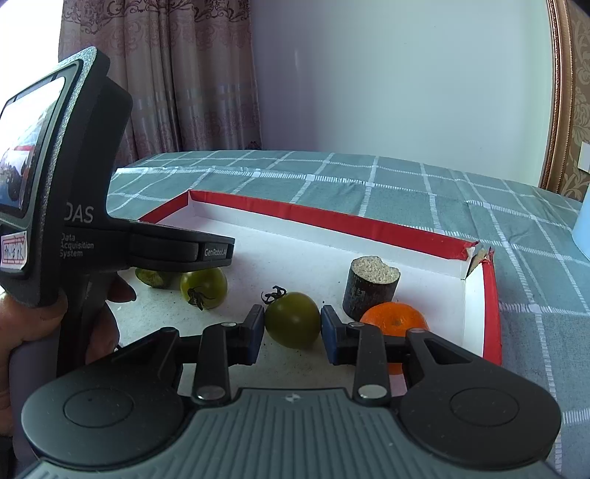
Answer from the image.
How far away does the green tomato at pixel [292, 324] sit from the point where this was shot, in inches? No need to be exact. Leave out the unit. 5
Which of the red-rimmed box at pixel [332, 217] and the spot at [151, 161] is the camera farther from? spot at [151, 161]
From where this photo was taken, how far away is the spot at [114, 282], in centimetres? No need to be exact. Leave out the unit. 13
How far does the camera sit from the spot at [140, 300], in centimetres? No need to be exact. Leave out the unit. 21
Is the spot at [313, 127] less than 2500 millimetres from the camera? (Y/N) Y
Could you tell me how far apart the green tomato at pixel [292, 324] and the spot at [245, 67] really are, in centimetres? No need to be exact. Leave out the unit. 131
